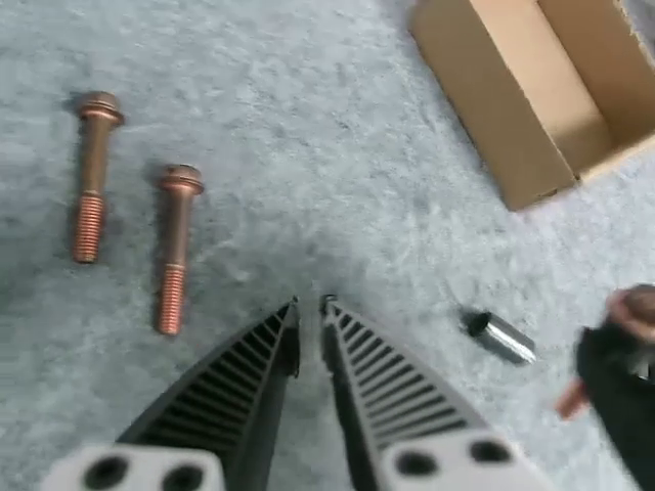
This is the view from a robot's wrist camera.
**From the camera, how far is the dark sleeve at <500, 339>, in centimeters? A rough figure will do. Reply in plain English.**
From where the picture was taken, the dark sleeve at <500, 339> is about 26 cm away.

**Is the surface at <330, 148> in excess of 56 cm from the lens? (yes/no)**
No

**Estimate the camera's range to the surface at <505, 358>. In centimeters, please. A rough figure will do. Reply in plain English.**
In camera coordinates, the surface at <505, 358> has a depth of 27 cm.

